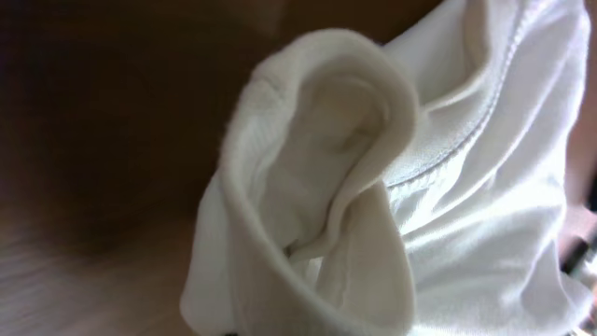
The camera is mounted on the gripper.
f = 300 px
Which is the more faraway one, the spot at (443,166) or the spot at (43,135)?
That would be the spot at (443,166).
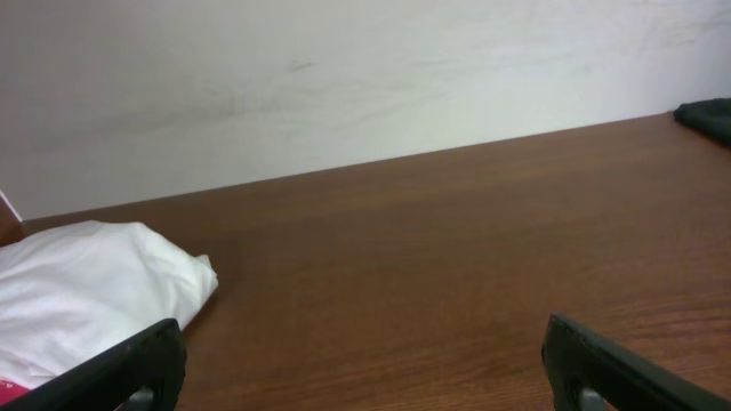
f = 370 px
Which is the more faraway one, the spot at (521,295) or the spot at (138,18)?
That would be the spot at (138,18).
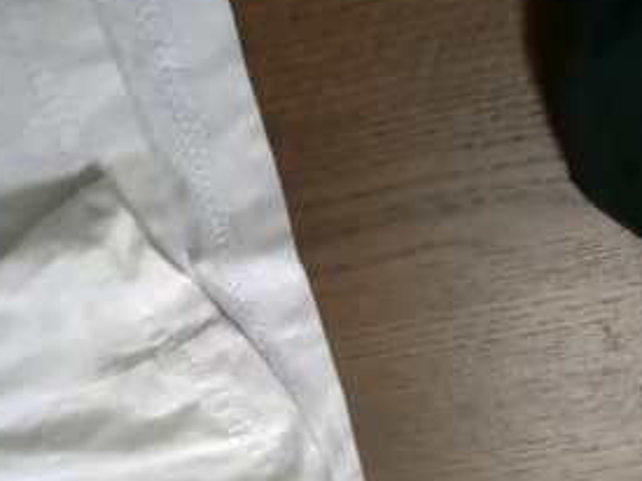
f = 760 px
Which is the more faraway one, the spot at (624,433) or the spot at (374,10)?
That would be the spot at (624,433).
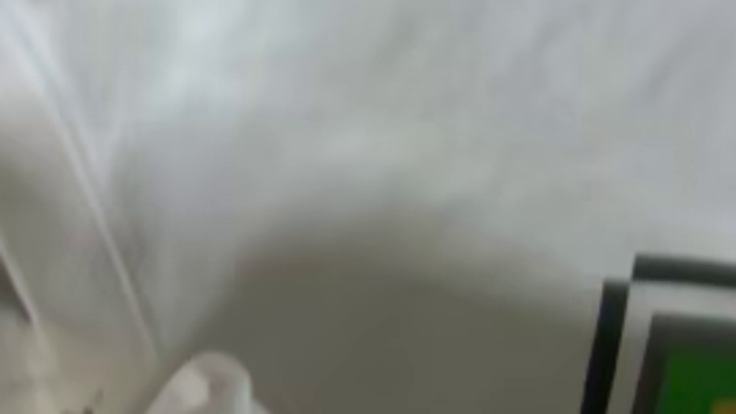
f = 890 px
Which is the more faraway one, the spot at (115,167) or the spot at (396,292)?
That would be the spot at (396,292).
